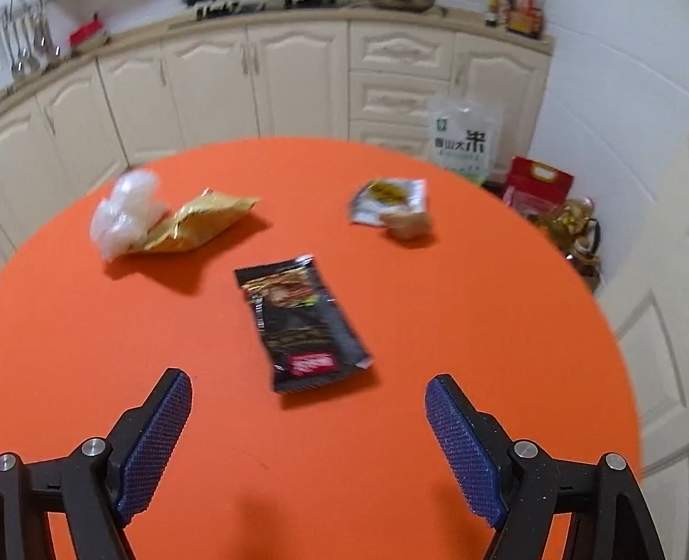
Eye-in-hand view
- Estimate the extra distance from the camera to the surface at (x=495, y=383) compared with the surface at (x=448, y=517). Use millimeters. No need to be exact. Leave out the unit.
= 53
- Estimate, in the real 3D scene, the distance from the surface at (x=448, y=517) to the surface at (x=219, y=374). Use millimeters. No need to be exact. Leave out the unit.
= 153
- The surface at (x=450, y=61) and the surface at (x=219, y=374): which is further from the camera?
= surface at (x=450, y=61)
